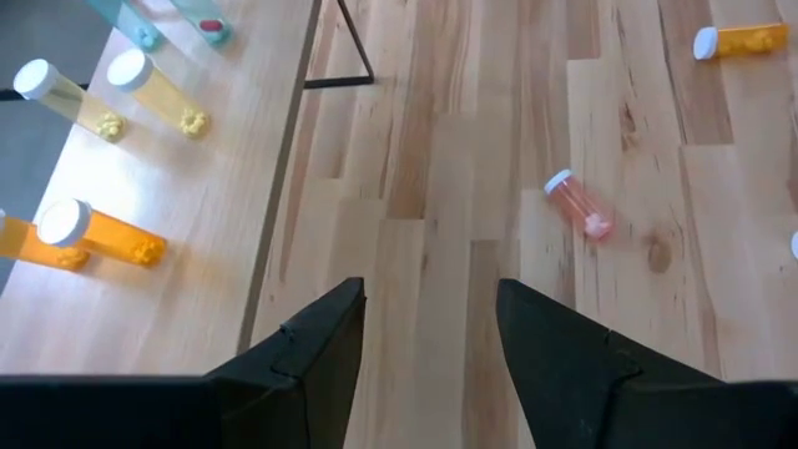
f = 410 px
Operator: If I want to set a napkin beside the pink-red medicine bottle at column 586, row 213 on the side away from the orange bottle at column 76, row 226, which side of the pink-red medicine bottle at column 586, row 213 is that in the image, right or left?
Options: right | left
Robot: right
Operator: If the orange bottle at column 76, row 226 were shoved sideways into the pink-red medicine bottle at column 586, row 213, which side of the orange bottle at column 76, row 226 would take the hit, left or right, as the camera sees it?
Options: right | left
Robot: right
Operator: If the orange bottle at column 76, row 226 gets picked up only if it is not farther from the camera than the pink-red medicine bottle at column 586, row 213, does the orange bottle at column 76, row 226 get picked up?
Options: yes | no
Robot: yes
